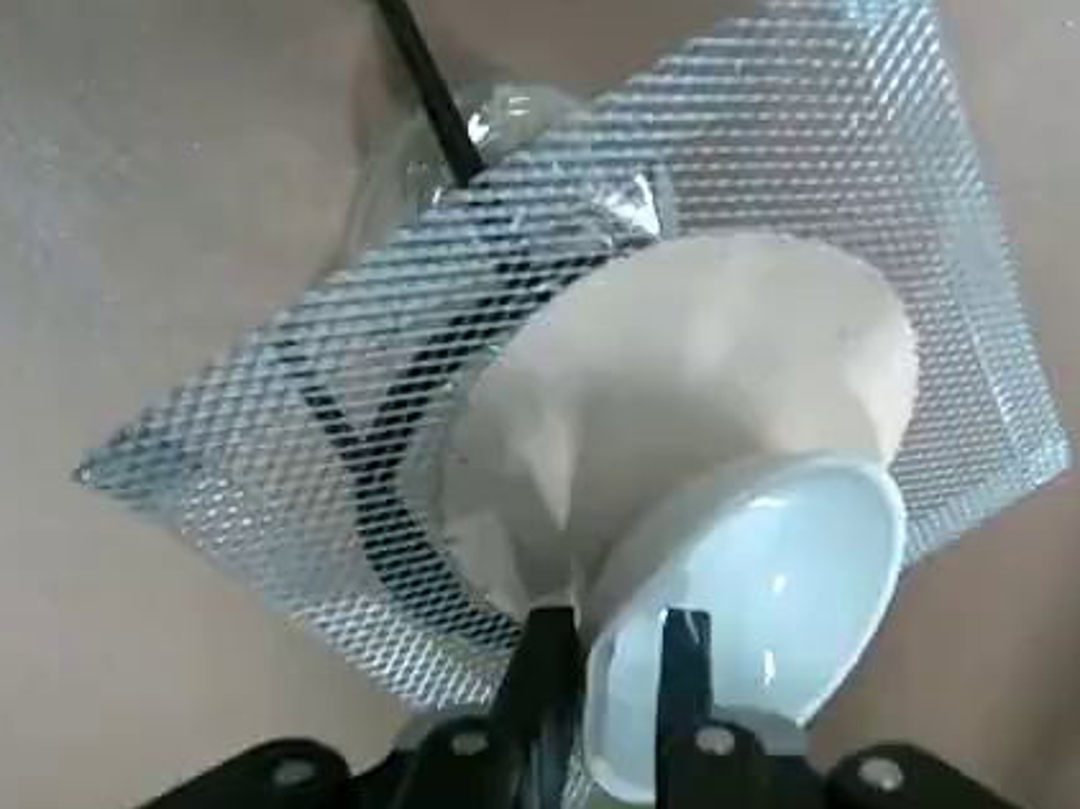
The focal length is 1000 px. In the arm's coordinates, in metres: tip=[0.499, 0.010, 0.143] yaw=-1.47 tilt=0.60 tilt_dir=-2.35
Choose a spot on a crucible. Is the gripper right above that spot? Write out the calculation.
Crucible: at (776, 577)
Spot straight below the gripper: (625, 661)
Offset right in the image: about 0.027 m
Offset up in the image: about 0.006 m
Image right, in the arm's axes = (cos(yaw), sin(yaw)) = (cos(-1.47), sin(-1.47)) = (0.101, -0.995)
Image up, in the arm's axes = (-sin(yaw), cos(yaw)) = (0.995, 0.101)
Move = offset right * image right + offset up * image up = 0.027 * (0.101, -0.995) + 0.006 * (0.995, 0.101) = (0.009, -0.026) m
Goal = tip + move = (0.499, 0.010) + (0.009, -0.026) = (0.508, -0.016) m
Length of the move = sqrt(0.009^2 + (-0.026)^2) = 0.028 m
Lined up (within 0.02 m)? 0.028 >= 0.02, so no
